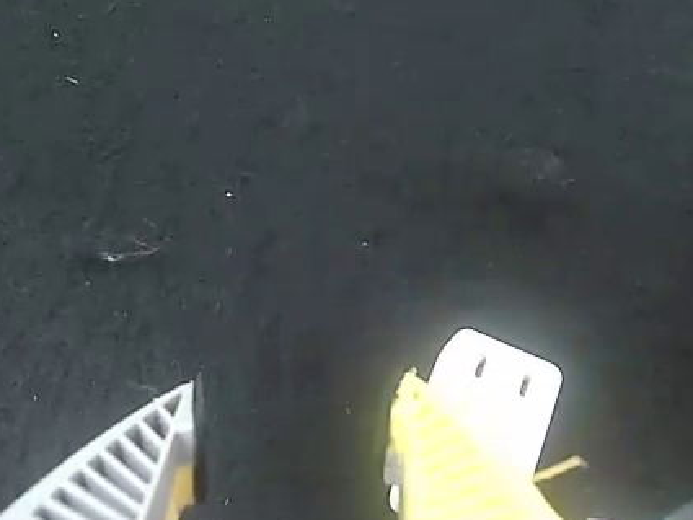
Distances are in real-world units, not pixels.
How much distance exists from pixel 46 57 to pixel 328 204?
0.354 ft

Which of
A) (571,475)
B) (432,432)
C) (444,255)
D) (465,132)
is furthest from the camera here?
(465,132)

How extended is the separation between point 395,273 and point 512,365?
47 millimetres

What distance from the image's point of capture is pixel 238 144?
235mm

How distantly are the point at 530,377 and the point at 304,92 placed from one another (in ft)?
0.394

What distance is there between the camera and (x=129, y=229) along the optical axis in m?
0.216

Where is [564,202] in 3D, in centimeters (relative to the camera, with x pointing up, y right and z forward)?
(1.7, 6.7, 23.7)

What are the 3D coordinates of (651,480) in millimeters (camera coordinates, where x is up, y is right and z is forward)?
(-57, 78, 197)

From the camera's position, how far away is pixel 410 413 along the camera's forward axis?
10.8 cm

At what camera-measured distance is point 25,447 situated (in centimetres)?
18.1

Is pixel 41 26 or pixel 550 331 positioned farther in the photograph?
pixel 41 26

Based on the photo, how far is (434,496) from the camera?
0.297 ft

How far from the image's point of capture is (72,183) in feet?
0.725

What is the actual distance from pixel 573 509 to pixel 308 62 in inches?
6.31

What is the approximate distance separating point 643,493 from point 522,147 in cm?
11.0

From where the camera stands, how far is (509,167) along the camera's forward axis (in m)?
0.241

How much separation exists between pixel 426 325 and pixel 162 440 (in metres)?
0.116

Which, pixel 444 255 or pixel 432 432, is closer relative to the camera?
pixel 432 432

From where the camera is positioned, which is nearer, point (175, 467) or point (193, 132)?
point (175, 467)

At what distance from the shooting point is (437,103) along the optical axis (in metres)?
0.251

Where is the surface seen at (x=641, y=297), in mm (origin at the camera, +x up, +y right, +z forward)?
(-11, 85, 223)

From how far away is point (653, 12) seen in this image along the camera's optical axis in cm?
28.0

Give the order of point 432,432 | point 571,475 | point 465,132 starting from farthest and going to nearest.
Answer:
point 465,132 → point 571,475 → point 432,432
